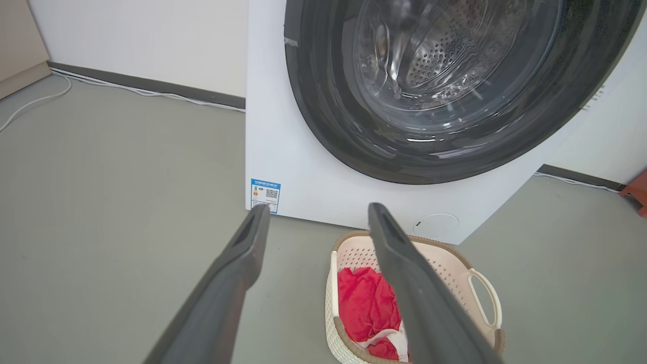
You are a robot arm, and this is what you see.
How far does the camera sit from the surface at 506,294? 61.0cm.
Which has more distance from the camera: the surface at 220,80 or the surface at 238,25? The surface at 220,80.
From this vantage point, how far off is the surface at 555,15? 34.2cm.
From the camera's point of view, which is nearer: the surface at 175,214 or the surface at 345,337? The surface at 345,337.
How far does the camera sit from the surface at 528,202? 87.9cm.
